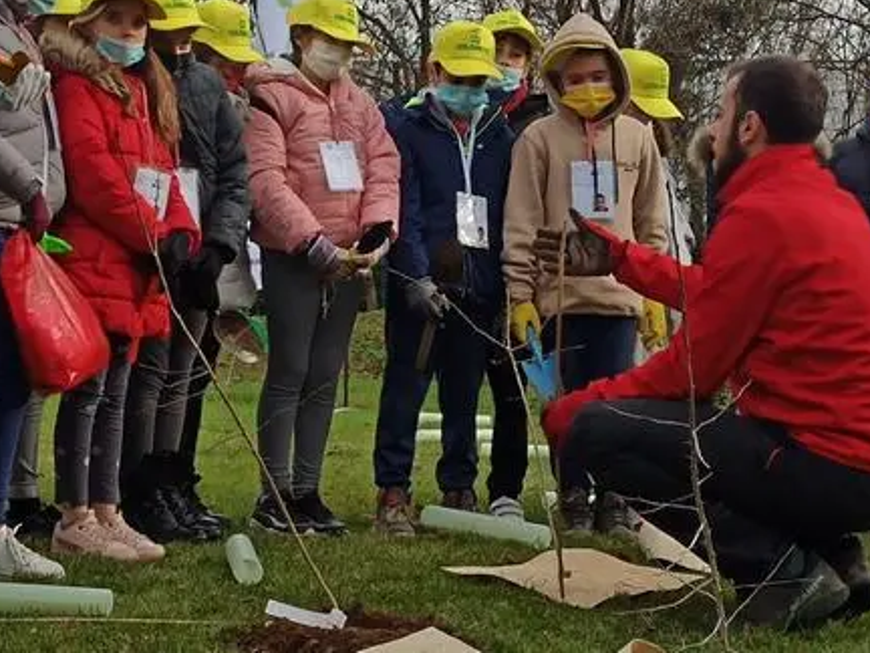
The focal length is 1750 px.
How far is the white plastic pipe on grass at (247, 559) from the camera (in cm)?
511.5
